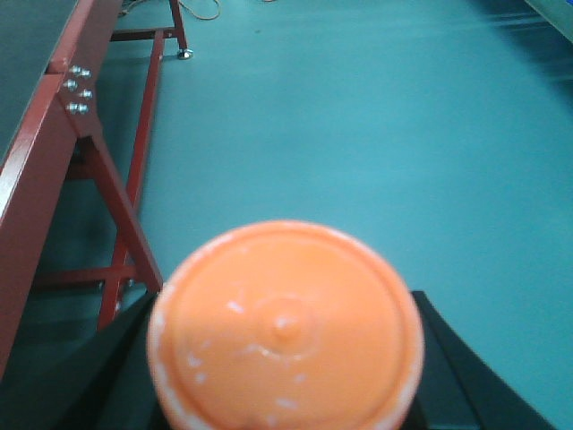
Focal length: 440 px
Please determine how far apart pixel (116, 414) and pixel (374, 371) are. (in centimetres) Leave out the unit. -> 5.6
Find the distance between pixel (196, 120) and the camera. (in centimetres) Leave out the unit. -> 180.8
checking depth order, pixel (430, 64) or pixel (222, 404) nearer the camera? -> pixel (222, 404)
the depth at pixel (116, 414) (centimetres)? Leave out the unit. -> 9.7
